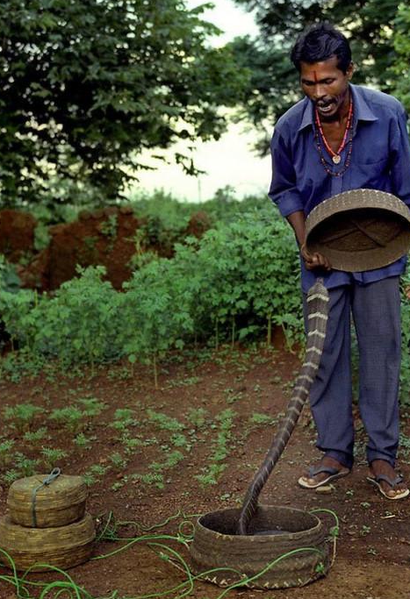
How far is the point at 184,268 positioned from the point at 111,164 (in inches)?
207

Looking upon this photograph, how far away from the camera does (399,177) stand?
13.6 feet

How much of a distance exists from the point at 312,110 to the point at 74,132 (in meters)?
8.10

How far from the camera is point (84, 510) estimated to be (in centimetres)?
380

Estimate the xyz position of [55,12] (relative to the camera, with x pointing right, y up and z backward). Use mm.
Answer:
(-1925, 3702, -11374)

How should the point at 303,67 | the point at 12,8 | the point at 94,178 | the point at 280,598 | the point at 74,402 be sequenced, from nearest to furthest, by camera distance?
the point at 280,598, the point at 303,67, the point at 74,402, the point at 12,8, the point at 94,178

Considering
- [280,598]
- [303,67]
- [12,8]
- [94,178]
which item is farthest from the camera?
[94,178]

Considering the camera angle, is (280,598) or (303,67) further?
(303,67)

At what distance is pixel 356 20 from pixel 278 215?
10.4m

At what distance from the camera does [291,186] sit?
14.2 ft

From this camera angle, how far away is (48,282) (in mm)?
11839

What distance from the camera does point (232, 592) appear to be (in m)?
3.23

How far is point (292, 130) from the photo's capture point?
4.18m

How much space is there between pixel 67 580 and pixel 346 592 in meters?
1.08

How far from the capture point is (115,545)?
12.6 ft

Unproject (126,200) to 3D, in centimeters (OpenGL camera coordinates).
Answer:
(-111, 141, -1254)

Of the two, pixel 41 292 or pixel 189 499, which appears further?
pixel 41 292

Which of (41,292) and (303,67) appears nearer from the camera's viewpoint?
(303,67)

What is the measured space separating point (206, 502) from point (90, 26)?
27.4 ft

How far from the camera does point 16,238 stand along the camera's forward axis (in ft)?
38.7

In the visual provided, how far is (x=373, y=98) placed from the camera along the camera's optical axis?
13.4ft

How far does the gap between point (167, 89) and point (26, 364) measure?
5.90 metres

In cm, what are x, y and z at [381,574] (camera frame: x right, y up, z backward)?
(67, -104, -335)
